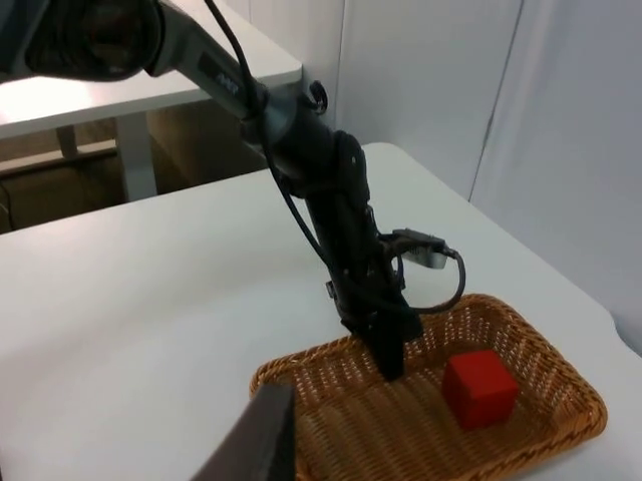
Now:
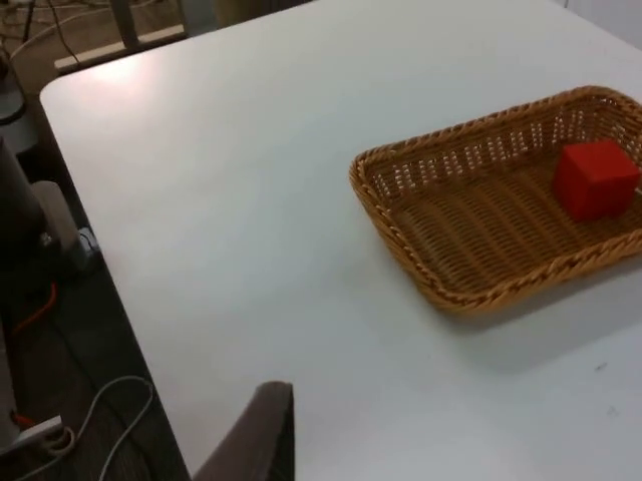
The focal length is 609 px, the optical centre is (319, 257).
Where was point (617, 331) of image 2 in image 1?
out of view
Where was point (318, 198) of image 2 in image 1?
[223, 399]
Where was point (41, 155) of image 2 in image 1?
out of view
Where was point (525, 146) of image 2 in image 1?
[419, 349]
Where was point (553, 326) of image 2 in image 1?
out of view
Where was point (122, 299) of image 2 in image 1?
out of view
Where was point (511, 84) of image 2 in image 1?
[409, 274]
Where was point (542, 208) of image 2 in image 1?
[434, 415]
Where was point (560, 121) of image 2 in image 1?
[450, 326]
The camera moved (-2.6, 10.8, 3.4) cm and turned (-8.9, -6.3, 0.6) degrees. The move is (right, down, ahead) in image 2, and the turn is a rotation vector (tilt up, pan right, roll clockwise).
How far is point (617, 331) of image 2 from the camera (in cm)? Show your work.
Same point in image 1: out of view, so can't triangulate
Depth by eye ≈ 50.6 cm
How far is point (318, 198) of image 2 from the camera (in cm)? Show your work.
Same point in image 1: (223, 399)
Lens distortion: small
Corrected for the turn = (223, 399) rotated by (8.9, 6.3, -0.6) degrees = (293, 302)
Shift in y = 302 − 198 = 104 px
Pixels from centre = 302 − 257 = 45 px
Depth = (focal length × move down − pixels from centre × move ahead) ÷ shift = (609 × 10.8 − 45 × 3.4) ÷ 104 = (6577.2 − 153) ÷ 104 = 6424.2 ÷ 104 = 61.8 cm
